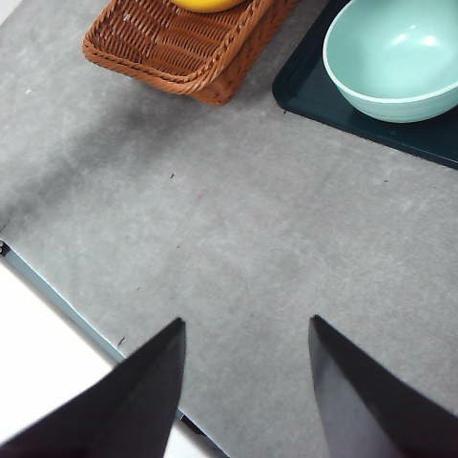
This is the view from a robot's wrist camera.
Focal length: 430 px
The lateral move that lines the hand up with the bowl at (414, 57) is 14 centimeters right.
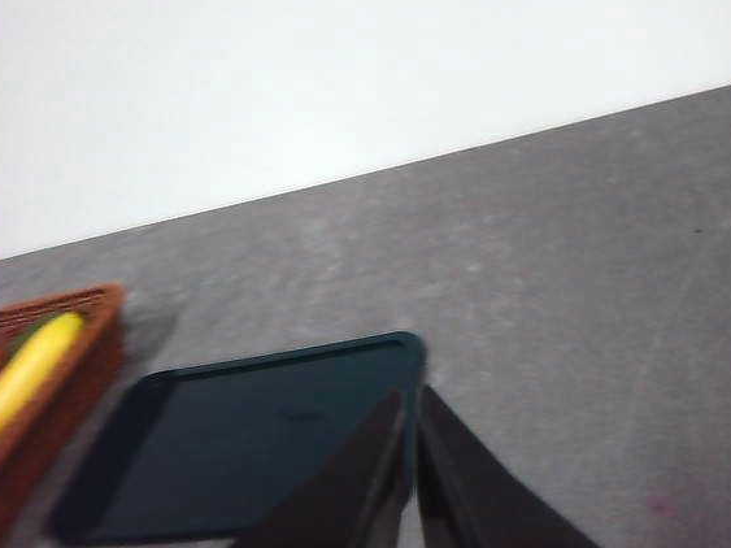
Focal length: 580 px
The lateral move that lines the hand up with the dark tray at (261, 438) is 11 centimeters left.
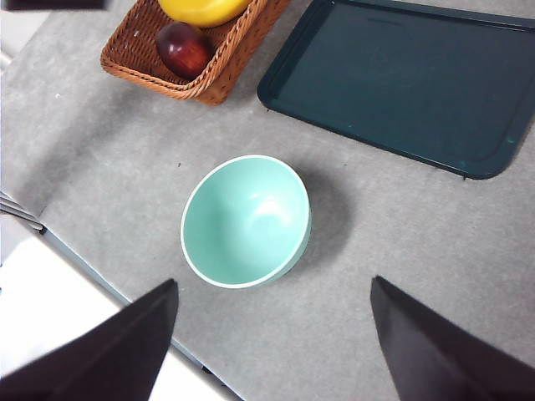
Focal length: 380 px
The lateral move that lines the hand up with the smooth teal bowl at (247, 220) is 3 centimeters left.
